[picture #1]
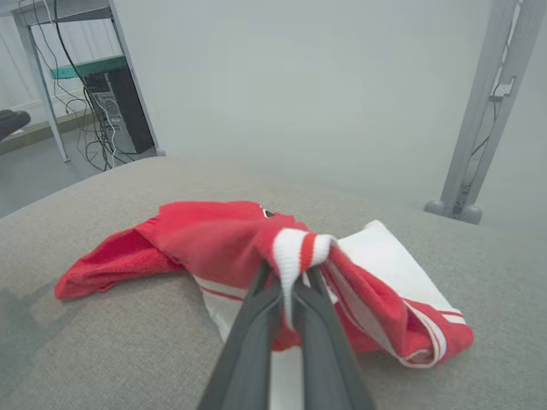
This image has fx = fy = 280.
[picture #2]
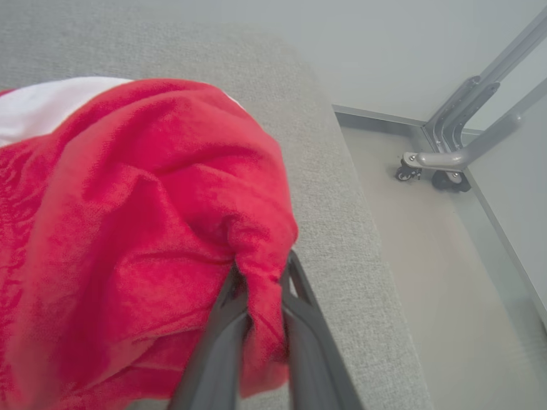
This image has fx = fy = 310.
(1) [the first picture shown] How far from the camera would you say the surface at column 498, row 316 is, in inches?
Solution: About 8.8 inches.
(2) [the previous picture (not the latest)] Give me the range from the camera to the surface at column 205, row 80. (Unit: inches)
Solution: About 33.1 inches.
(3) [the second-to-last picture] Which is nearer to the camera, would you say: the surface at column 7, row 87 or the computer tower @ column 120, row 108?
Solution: The computer tower @ column 120, row 108.
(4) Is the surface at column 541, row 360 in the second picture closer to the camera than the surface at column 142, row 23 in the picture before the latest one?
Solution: Yes.
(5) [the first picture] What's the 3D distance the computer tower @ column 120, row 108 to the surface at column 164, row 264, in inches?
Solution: About 64.6 inches.
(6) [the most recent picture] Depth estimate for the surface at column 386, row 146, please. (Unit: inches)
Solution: About 35.5 inches.
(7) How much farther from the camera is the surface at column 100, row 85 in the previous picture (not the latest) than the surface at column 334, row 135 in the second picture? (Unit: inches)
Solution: 49.8 inches.
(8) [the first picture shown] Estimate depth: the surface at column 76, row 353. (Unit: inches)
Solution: About 9.5 inches.
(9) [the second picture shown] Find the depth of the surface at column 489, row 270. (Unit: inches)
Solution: About 30.4 inches.
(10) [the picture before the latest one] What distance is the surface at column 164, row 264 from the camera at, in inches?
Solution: About 11.5 inches.
